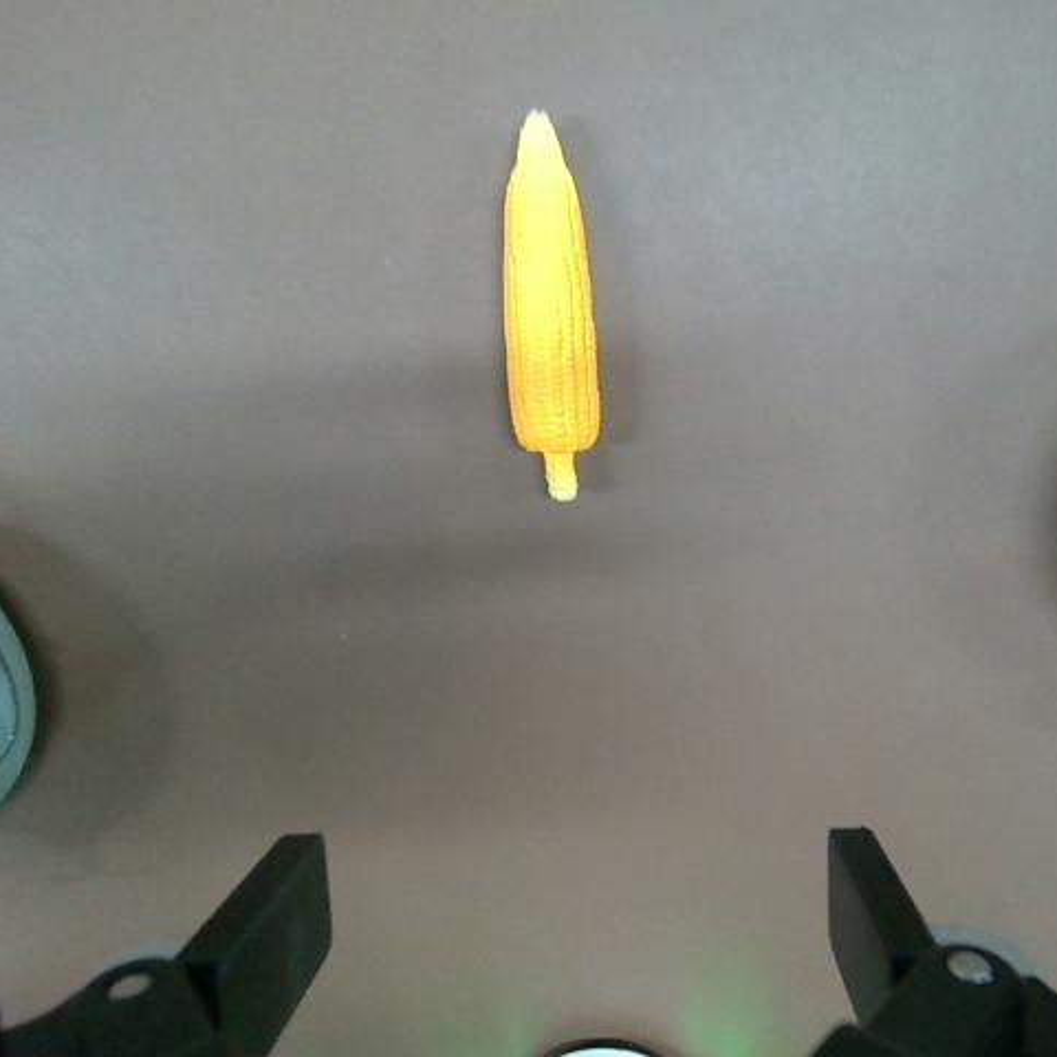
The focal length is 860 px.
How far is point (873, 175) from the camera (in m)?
0.466
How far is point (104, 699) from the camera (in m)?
0.576
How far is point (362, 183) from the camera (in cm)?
47.3
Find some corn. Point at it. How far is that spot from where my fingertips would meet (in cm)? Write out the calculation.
Where the fingertips would meet: pixel (581, 842), depth ≈ 16.4 cm
Corn: pixel (549, 298), depth ≈ 45.7 cm
Ahead = object depth − fingertip depth = 45.7 − 16.4 = 29.3 cm
Right of the fingertips ≈ -3.6 cm
Down from the fingertips ≈ -18.5 cm
Straight-line distance = √(ahead² + right² + down²) = √(29.3² + (-3.6)² + (-18.5)²) = 34.8 cm
